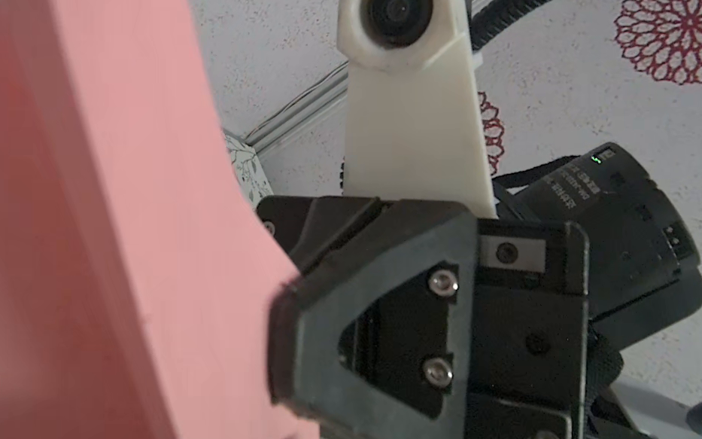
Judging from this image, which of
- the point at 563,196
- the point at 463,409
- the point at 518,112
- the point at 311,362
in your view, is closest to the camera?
the point at 311,362

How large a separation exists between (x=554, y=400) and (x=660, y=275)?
0.299 ft

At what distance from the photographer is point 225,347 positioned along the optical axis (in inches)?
2.84

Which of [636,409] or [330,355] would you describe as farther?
[636,409]

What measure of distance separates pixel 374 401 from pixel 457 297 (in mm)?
41

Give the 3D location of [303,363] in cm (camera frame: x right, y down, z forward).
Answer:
(-0.9, 2.3, 8.9)

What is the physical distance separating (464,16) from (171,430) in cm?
13.5

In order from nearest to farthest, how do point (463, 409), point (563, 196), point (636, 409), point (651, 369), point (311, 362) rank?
point (311, 362), point (463, 409), point (563, 196), point (636, 409), point (651, 369)

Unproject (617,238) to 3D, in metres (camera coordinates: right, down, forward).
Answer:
(0.096, 0.006, 0.212)

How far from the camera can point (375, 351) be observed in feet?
0.47

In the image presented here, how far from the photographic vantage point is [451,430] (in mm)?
140

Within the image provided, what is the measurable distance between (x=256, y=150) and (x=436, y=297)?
0.83m

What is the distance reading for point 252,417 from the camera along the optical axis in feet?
0.26

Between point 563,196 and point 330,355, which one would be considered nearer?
point 330,355

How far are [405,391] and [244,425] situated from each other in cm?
6.9

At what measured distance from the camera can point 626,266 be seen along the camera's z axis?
0.21m

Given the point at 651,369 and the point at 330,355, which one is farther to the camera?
the point at 651,369

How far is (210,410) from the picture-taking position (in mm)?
69

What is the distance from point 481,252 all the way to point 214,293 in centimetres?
11.1

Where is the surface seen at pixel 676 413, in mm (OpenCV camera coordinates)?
(155, 88, 289)

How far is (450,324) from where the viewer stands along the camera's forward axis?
13.9cm

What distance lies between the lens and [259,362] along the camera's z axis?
0.270 ft

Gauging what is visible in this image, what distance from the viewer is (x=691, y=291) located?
22.8 cm
